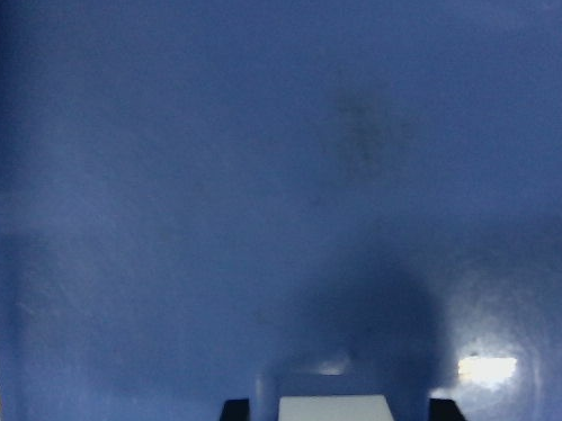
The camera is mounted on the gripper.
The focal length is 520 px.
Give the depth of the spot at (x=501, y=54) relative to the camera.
Roughly 0.150 metres.

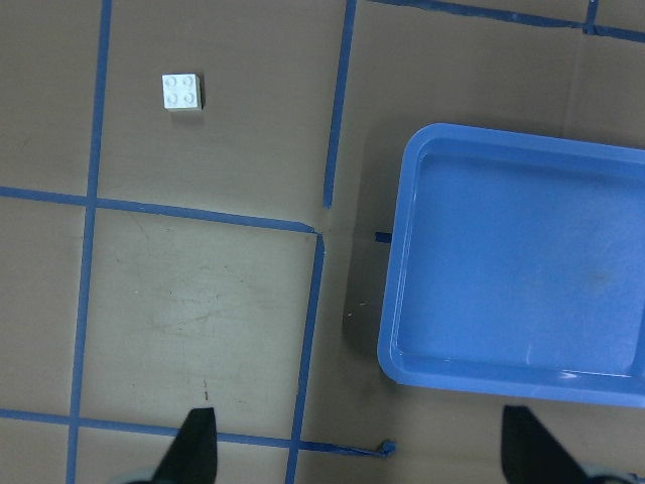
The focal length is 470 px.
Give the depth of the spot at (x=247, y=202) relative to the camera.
Roughly 0.488 metres.

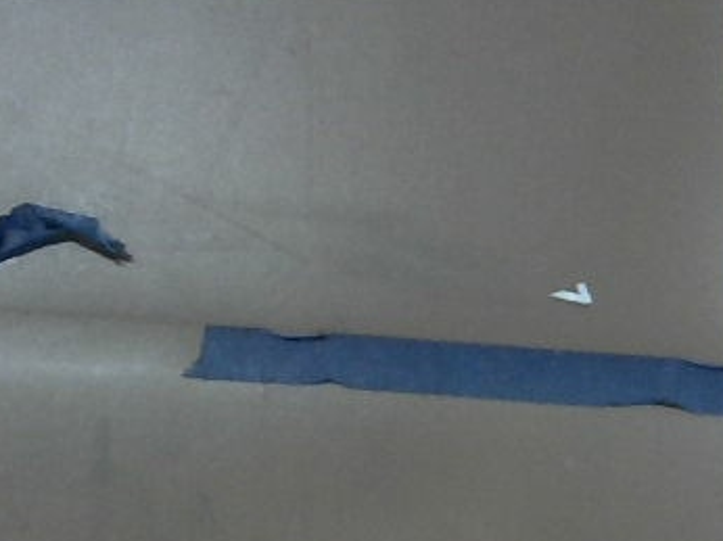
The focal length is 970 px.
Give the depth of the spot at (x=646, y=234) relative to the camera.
Roughly 0.187 metres.

